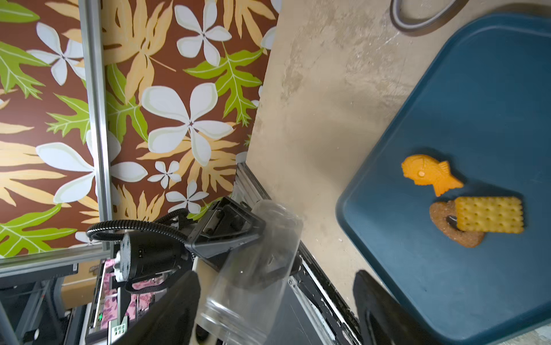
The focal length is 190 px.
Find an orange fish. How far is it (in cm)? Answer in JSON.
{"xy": [422, 168], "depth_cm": 23.9}
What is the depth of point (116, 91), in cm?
47.9
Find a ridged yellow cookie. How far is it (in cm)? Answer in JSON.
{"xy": [486, 214], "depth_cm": 19.3}
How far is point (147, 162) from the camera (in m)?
0.590
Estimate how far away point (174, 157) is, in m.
0.627
